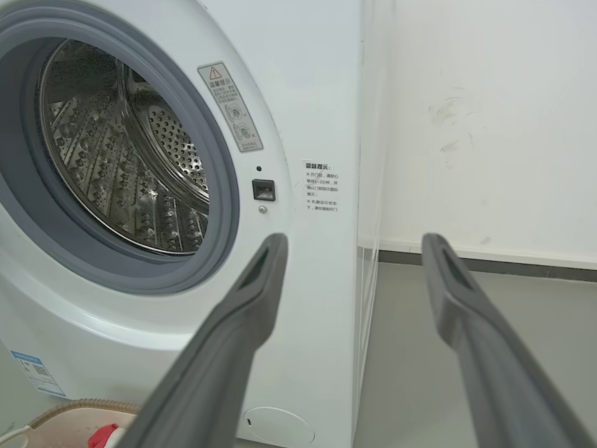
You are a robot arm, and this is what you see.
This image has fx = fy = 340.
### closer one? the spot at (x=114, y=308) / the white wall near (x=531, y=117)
spot at (x=114, y=308)

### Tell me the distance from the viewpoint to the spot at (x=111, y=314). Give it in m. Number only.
0.540

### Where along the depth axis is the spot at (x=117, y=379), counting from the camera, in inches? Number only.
23.3

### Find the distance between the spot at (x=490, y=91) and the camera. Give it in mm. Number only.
742

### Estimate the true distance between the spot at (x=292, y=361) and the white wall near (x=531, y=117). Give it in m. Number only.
0.763

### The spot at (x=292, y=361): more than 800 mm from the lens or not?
No

